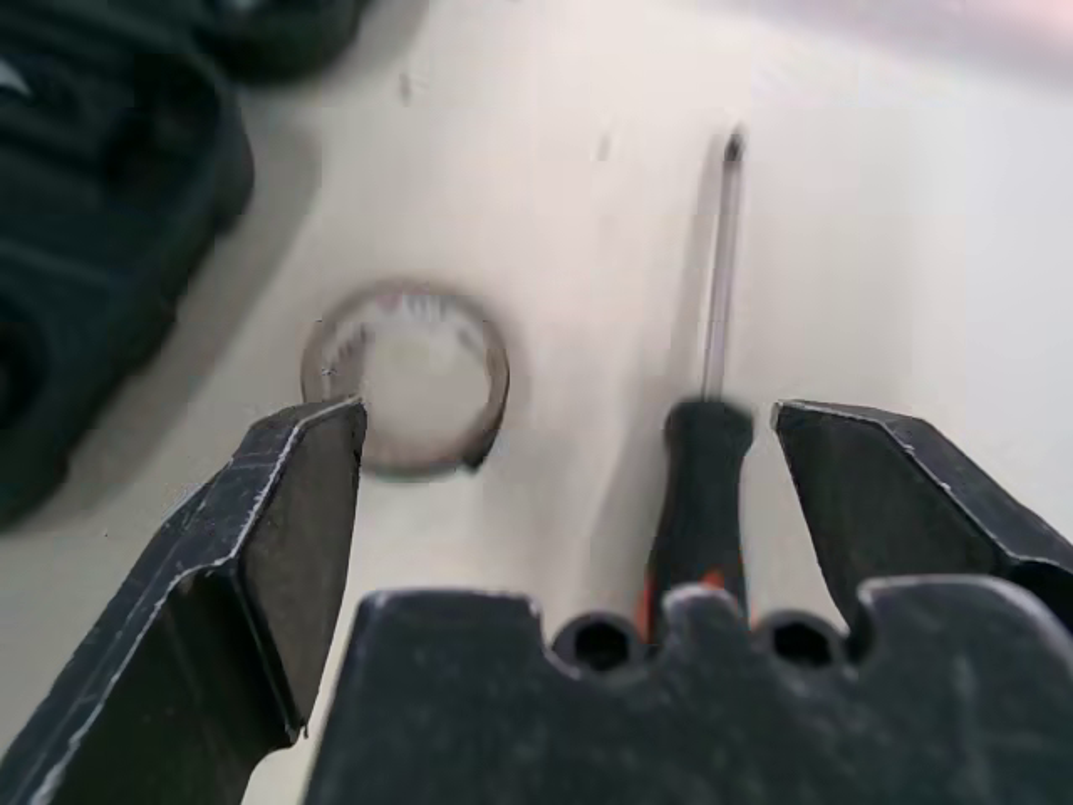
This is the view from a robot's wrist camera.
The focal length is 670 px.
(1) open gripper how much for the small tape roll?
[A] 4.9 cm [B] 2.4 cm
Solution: A
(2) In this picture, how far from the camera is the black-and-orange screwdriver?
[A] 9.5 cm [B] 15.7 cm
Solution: B
